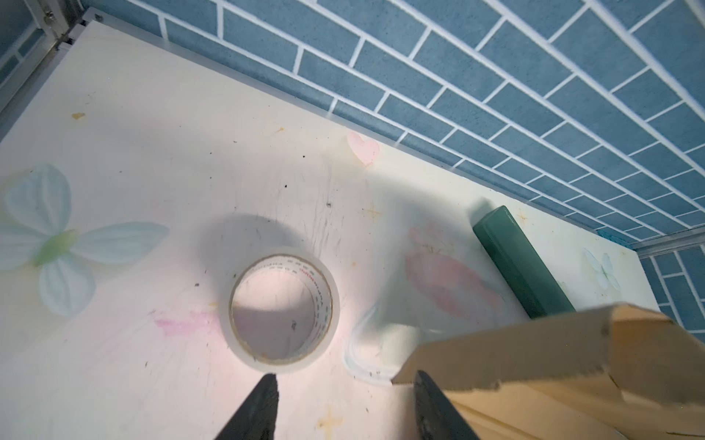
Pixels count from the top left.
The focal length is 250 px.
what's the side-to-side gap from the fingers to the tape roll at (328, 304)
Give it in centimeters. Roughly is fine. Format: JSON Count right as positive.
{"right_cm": -1}
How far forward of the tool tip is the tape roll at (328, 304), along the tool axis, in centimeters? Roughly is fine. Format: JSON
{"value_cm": 11}
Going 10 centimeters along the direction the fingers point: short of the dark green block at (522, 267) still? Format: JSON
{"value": true}
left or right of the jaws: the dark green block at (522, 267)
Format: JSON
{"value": "right"}
